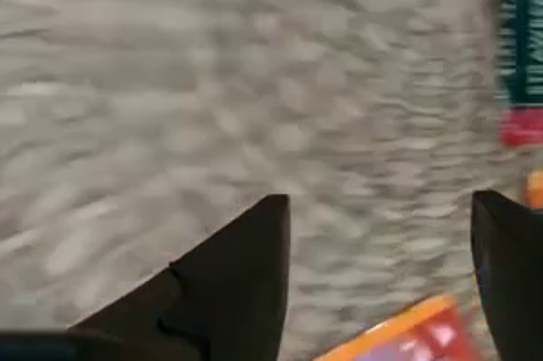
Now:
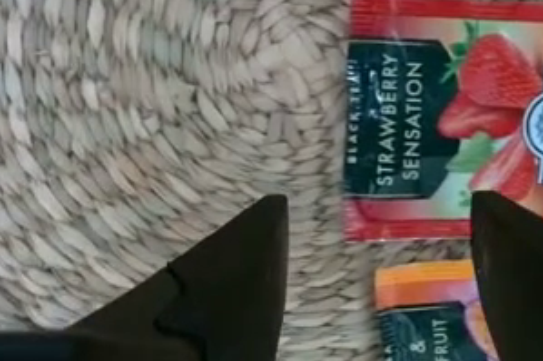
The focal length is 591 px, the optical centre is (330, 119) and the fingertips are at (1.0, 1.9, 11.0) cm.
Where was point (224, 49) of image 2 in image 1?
out of view
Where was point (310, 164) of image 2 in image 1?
[465, 79]
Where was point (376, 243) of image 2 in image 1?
[527, 151]
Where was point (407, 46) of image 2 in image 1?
out of view
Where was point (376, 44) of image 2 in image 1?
out of view
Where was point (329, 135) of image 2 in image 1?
[483, 51]
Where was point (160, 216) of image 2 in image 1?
[330, 132]
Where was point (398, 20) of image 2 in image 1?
out of view
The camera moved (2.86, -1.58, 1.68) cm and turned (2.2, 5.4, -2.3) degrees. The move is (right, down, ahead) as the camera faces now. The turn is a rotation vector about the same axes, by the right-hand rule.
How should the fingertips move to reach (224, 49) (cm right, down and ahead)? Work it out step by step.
In image 1: out of view, so can't triangulate
Depth ~ 15.7 cm
Right of the camera = (x - centre x) * depth / focal length = (224 - 330) * 15.7 / 591 = -2.8 cm
Down from the camera = (y - centre y) * depth / focal length = (49 - 119) * 15.7 / 591 = -1.9 cm
From the fingertips = (right, down, depth) - fingertips = (-2.8, -1.9, 15.7) - (1.0, 1.9, 11.0) = (-3.8, -3.8, 4.7) cm
Between the fingers? no
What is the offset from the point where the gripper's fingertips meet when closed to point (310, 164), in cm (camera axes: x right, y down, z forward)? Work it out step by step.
In image 1: (465, 79)
Lens distortion: small
Without the rotation = (465, 79) rotated by (-2.2, -5.4, 2.3) degrees = (408, 106)
Parallax in x = 408 - 310 = 98 px
Pixels from centre = 408 - 330 = 78 px
Depth = (focal length * move right - pixels from centre * move ahead) / parallax = (591 * 2.86 - 78 * 1.68) / 98 = (1690.26 - 131.04) / 98 = 1559.22 / 98 = 15.9 cm
Right of the camera = (x - centre x) * depth / focal length = (310 - 330) * 15.9 / 591 = -0.5 cm
Down from the camera = (y - centre y) * depth / focal length = (164 - 119) * 15.9 / 591 = 1.2 cm
From the fingertips = (right, down, depth) - fingertips = (-0.5, 1.2, 15.9) - (1.0, 1.9, 11.0) = (-1.5, -0.7, 4.9) cm
Between the fingers? no
